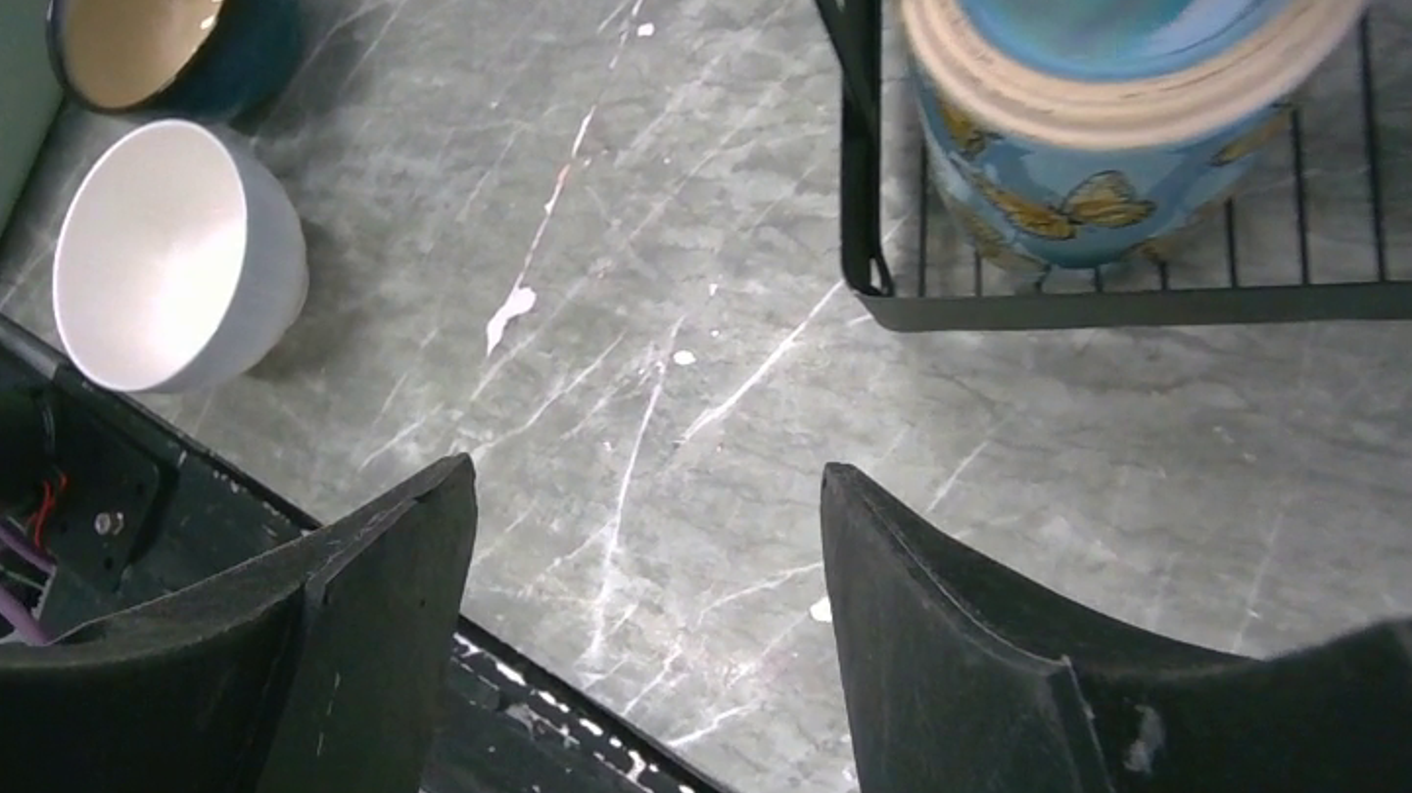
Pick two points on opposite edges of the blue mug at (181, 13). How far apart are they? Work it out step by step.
Actual size ≈ 12.4 cm
Edges: (47, 13), (300, 13)
Apparent size = 300 - 47 = 253 px
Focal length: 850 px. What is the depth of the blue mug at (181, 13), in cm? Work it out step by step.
Distance = focal length * actual size / apparent size = 850 * 12.4 / 253 = 41.7 cm
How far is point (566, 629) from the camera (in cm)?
33.2
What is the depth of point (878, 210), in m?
0.289
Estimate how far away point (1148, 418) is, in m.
0.269
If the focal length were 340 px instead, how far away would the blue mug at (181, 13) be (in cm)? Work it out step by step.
Distance = focal length * actual size / apparent size = 340 * 12.4 / 253 = 16.7 cm
